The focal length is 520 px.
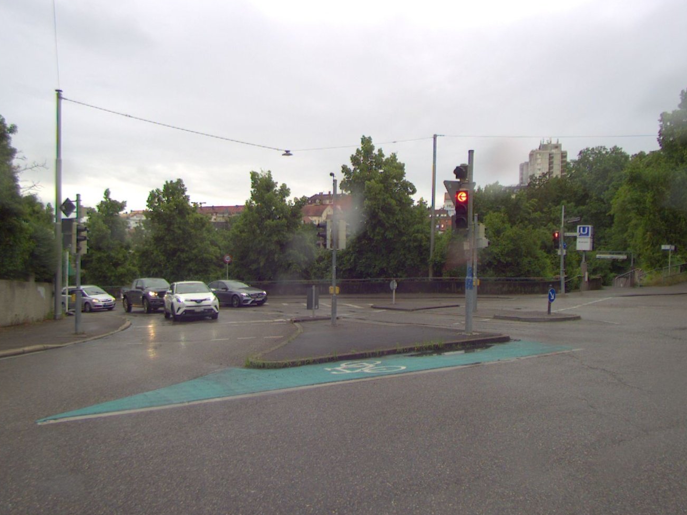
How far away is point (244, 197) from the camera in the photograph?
3870cm

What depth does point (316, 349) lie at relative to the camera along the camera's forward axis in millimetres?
9153

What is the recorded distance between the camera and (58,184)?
20227 millimetres

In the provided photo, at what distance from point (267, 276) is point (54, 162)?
2170 centimetres

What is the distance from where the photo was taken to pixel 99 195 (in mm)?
48314

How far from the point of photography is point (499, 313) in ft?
54.8

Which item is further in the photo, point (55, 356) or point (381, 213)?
point (381, 213)

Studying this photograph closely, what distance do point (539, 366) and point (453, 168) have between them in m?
5.00

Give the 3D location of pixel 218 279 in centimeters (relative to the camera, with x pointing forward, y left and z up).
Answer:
(4029, 993, -167)

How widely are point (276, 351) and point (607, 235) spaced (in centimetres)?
7136

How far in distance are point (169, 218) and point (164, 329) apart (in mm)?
32351

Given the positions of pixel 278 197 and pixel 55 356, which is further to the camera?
pixel 278 197

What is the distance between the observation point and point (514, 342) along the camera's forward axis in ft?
35.2

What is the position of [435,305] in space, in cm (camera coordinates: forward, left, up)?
(2005, -347, -178)

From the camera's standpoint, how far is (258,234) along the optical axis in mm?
39081

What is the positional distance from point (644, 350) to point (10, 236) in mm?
17077

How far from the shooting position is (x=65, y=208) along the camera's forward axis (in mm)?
14903

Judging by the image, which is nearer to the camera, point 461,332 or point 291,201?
point 461,332

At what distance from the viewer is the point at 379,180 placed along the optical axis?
113ft

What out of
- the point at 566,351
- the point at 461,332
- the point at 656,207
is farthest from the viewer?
the point at 656,207

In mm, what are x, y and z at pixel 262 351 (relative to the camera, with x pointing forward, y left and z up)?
(9116, 1457, -1613)

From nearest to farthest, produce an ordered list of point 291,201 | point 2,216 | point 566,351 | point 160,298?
1. point 566,351
2. point 2,216
3. point 160,298
4. point 291,201

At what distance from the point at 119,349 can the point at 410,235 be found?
2469cm
